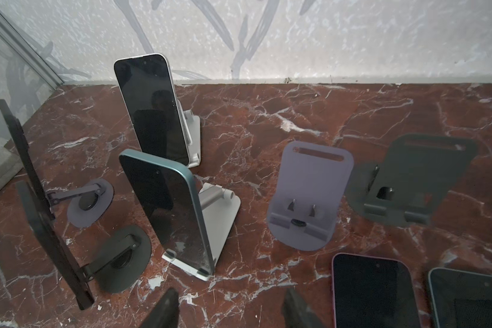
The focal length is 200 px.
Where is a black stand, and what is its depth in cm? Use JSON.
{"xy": [396, 191], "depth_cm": 20.2}
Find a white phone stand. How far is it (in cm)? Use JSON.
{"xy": [220, 203], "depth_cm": 28.6}
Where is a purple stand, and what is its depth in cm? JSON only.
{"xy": [316, 167], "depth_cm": 18.0}
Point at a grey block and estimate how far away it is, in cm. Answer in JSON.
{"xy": [4, 163], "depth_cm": 41.5}
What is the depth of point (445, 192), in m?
0.186
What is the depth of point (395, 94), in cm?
32.1
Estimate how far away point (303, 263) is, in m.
0.235
